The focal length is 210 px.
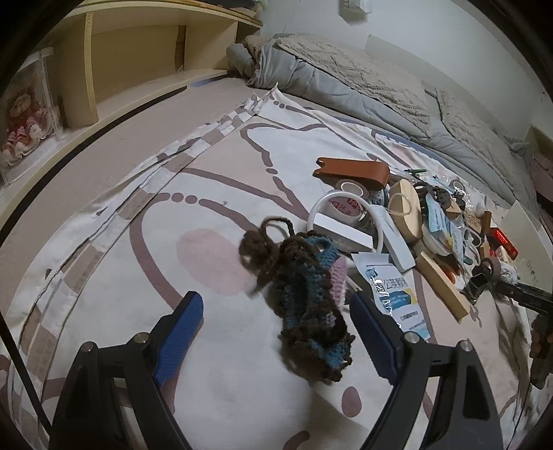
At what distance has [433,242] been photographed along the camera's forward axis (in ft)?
0.618

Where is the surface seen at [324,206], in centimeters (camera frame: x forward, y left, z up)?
(20.3, -4.8, 3.0)

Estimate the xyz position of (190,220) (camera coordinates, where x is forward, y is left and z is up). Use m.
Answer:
(0.169, 0.070, 0.015)

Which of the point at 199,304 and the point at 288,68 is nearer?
the point at 199,304

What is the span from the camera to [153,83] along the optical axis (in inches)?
18.78

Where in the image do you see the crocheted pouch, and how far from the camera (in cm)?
(308, 301), 12.3 cm

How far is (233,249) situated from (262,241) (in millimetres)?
24

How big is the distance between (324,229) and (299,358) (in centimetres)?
11.3

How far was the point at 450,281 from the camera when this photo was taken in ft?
0.631

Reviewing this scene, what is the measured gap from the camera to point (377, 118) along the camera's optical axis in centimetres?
60.6

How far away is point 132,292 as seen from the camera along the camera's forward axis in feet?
0.382

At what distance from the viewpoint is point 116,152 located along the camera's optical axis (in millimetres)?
239

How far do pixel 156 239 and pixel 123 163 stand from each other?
16.8 cm

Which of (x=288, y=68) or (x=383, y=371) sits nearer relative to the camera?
(x=383, y=371)

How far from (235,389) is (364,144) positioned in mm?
458

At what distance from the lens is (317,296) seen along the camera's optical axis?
0.117 m

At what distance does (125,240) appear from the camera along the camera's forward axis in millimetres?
136

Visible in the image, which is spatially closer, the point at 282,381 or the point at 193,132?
the point at 282,381
